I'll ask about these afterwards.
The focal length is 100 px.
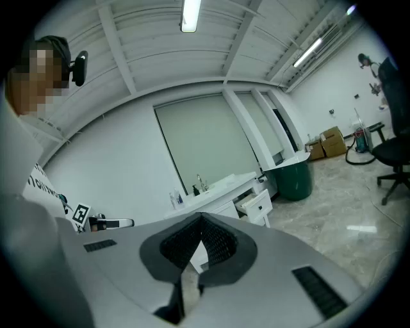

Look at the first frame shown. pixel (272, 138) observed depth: 2.01 meters
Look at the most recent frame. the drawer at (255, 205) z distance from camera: 0.72 meters
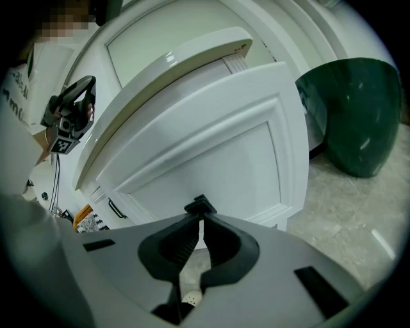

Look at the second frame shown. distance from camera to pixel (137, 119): 0.20 meters
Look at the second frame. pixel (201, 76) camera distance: 0.16 meters
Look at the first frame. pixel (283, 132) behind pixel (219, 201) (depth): 1.03 meters
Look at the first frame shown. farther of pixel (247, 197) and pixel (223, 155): pixel (223, 155)
